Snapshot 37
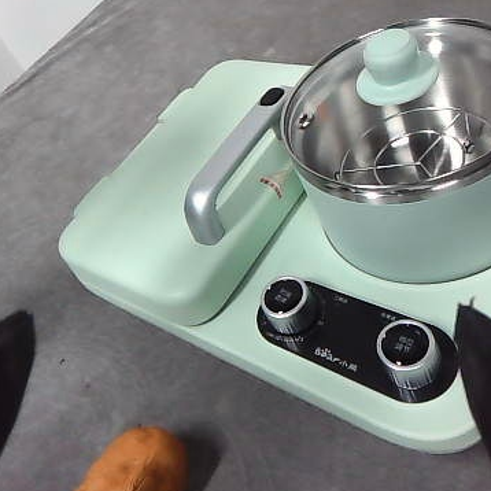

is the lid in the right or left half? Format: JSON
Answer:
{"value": "right"}
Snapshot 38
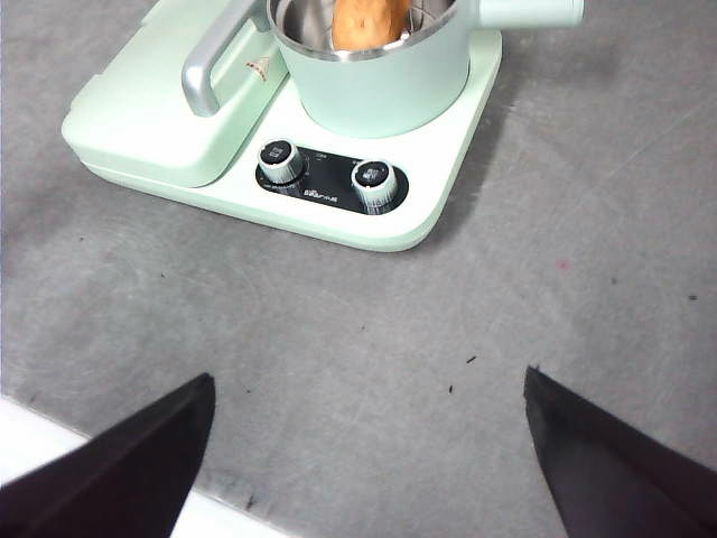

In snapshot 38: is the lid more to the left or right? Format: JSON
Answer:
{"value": "left"}
